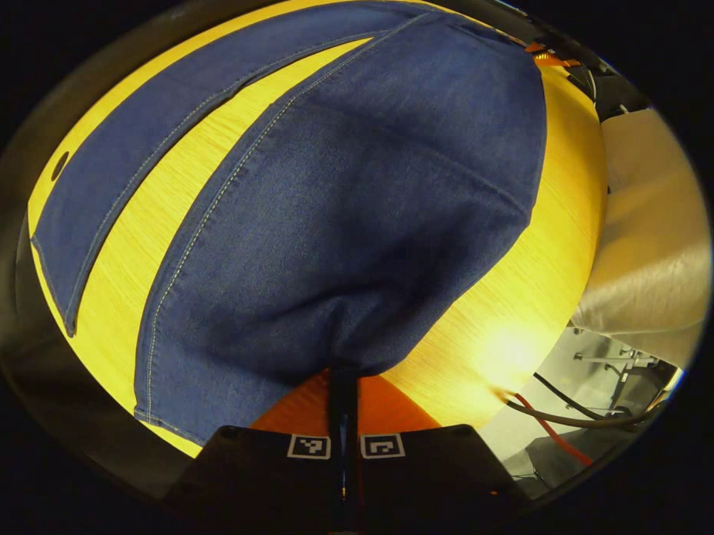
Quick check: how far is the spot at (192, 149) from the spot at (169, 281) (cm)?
10.1 cm
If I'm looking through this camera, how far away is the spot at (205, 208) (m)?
0.124 m
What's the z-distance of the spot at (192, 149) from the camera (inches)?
4.7 in
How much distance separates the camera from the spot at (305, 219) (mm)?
128 mm
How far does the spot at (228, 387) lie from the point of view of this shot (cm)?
12.6 cm
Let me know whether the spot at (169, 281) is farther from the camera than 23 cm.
no
